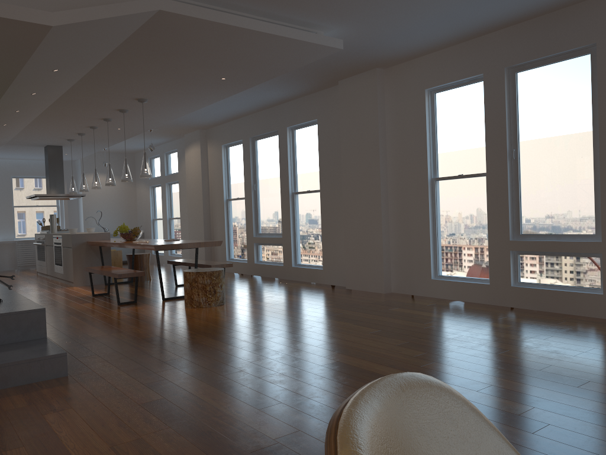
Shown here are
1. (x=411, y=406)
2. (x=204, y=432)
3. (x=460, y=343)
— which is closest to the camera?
(x=411, y=406)

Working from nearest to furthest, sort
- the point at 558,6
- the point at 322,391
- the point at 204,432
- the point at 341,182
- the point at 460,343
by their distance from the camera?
1. the point at 204,432
2. the point at 322,391
3. the point at 460,343
4. the point at 558,6
5. the point at 341,182

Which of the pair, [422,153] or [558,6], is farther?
[422,153]

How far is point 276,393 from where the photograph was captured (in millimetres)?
2891

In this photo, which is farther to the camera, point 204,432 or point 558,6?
point 558,6

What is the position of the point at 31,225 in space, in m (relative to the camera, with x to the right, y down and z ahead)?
(-6.40, -0.05, 12.38)

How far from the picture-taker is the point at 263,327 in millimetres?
4650

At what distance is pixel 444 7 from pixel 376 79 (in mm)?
1817

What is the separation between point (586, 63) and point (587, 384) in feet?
9.81

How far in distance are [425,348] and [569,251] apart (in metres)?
1.90

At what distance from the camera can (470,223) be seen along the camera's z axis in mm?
5559

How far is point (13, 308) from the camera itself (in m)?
3.88

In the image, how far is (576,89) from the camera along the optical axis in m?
4.63

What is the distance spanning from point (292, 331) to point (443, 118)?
300 cm

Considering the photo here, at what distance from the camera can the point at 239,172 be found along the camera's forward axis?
9381 millimetres

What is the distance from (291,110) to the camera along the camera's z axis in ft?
25.8

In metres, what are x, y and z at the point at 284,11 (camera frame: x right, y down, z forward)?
(-0.15, -1.83, 4.45)

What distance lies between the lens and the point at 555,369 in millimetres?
3121

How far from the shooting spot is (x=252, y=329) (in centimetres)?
459

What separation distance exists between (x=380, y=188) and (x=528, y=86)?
1.99 meters

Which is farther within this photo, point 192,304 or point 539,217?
point 192,304

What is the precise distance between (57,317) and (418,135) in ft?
14.5

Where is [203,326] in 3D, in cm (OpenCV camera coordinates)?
(-90, 90, 477)
